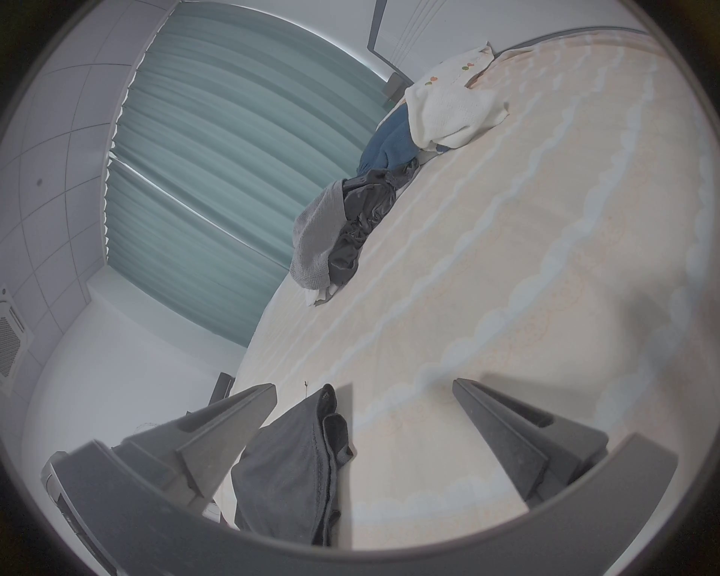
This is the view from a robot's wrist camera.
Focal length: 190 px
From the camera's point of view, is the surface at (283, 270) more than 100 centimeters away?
Yes.
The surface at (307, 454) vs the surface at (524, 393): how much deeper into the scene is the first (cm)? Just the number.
8.3
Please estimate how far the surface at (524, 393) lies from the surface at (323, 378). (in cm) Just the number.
22.1
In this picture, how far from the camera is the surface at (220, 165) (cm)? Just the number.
117.6
